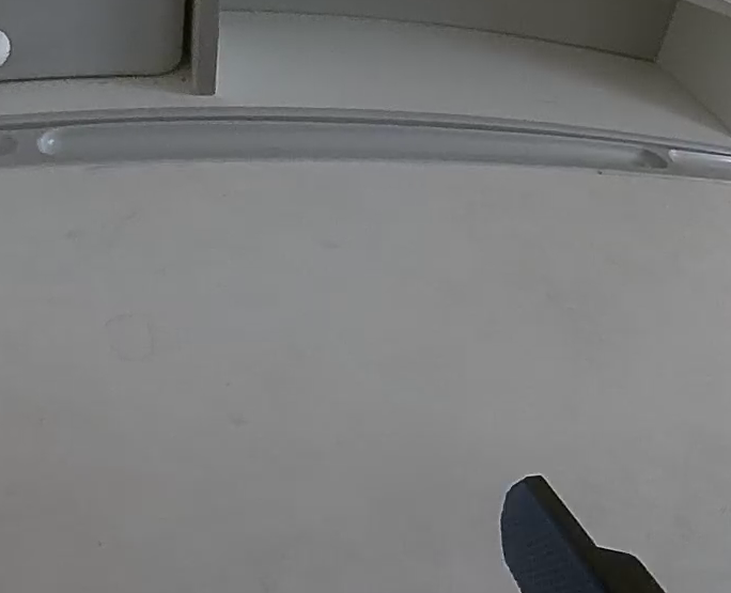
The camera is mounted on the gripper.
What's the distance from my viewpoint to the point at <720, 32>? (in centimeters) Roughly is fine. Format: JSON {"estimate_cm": 53}
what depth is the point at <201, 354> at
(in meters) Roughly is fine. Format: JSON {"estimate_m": 0.24}
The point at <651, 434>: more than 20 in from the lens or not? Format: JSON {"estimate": false}
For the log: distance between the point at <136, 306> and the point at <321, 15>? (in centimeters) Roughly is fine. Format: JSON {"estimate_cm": 34}
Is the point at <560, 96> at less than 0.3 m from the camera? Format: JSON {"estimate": false}
